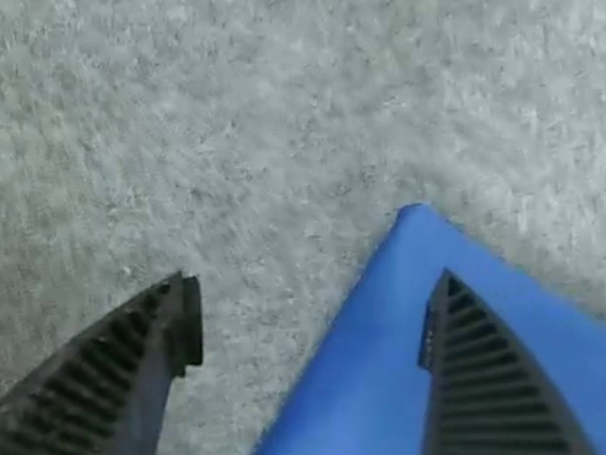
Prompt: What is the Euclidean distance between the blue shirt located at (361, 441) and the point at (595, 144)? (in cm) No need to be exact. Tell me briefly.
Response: ~14 centimetres

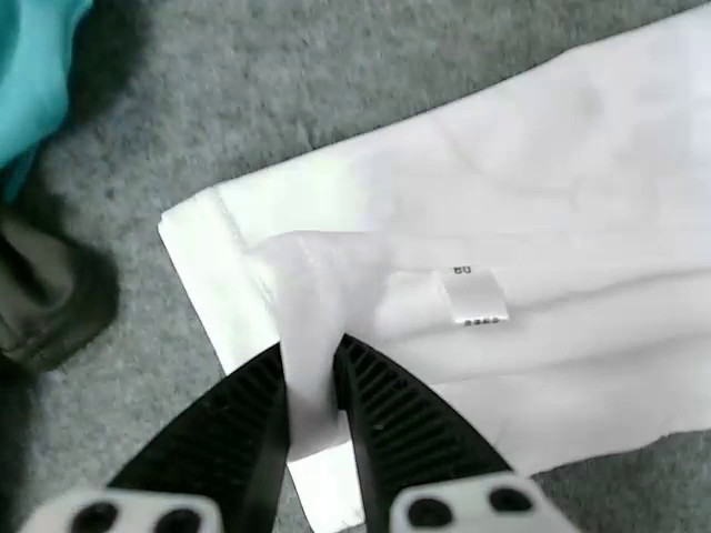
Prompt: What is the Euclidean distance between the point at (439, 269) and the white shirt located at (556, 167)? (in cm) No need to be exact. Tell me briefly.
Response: ~5 centimetres

